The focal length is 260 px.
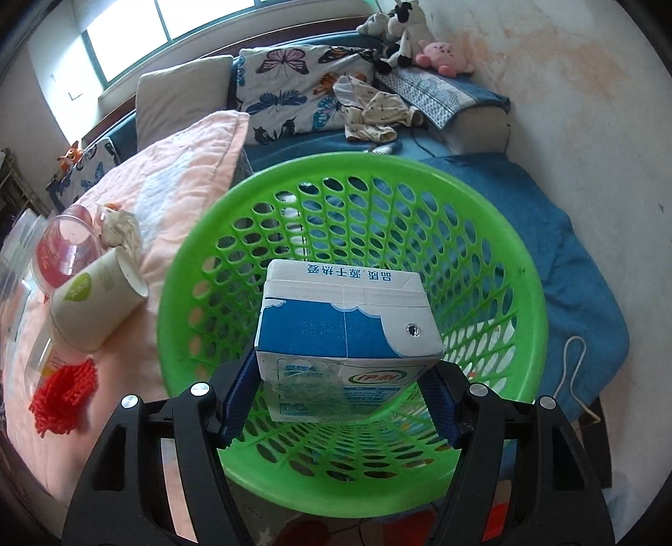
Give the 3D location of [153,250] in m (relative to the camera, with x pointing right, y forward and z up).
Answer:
(-0.186, 0.211, 0.020)

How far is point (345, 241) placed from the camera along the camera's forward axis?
296mm

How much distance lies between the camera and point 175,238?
8.39 inches

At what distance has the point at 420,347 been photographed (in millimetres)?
81

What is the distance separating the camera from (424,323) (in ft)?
0.289

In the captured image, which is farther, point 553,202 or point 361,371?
point 553,202

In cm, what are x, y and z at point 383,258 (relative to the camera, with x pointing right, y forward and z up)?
(5.4, 30.7, 1.4)

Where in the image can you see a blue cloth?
(580, 294)

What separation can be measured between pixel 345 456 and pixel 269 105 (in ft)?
3.657

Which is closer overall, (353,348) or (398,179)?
(353,348)

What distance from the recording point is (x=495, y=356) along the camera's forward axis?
0.524ft

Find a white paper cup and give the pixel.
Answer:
[97, 303]

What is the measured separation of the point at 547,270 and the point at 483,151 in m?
0.447

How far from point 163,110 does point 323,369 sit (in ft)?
4.176

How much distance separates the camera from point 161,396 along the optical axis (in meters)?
0.131

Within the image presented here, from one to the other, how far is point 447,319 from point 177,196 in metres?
0.341

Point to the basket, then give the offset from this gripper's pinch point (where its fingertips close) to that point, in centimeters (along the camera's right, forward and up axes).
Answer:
(193, 261), offset (-11.1, 4.7, 4.4)

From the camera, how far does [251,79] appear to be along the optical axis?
813 millimetres

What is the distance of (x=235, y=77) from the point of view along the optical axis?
827 mm

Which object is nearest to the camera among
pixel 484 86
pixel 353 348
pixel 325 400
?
pixel 353 348
